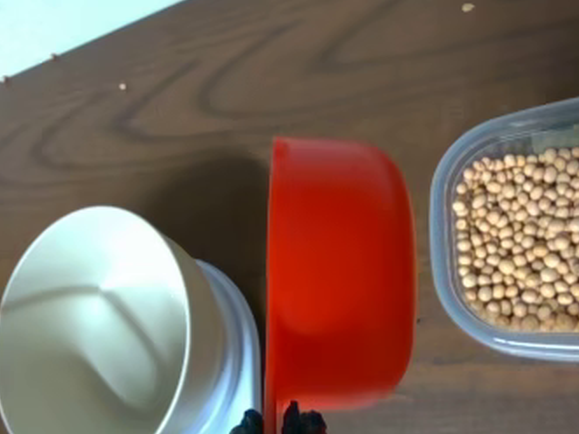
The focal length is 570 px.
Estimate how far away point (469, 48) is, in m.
0.367
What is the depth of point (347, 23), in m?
0.417
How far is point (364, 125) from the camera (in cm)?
39.4
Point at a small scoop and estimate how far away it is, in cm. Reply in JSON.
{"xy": [341, 268], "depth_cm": 9.4}
